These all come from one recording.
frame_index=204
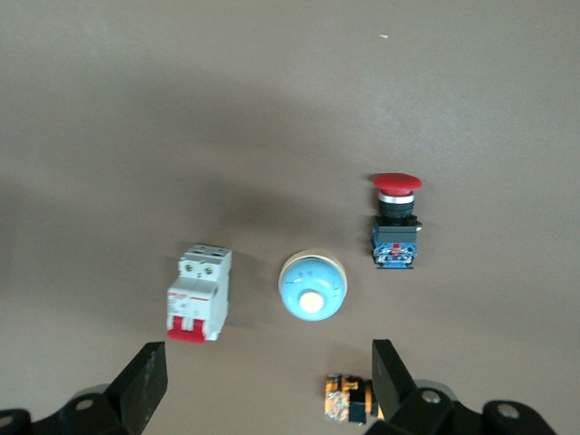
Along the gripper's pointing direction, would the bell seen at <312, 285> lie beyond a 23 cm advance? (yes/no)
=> no
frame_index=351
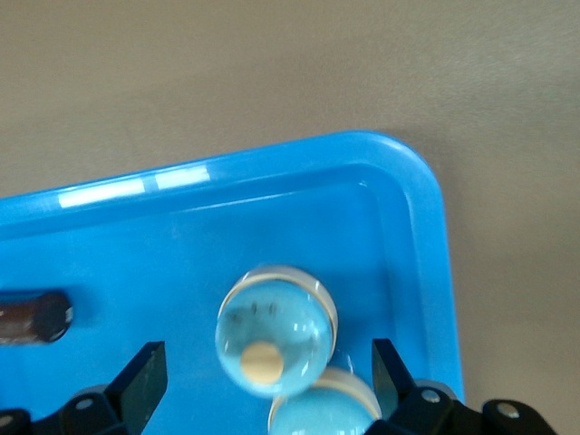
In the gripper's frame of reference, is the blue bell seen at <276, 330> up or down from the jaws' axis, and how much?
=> 0.9 cm up
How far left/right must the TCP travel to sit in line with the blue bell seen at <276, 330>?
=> 0.4 cm right
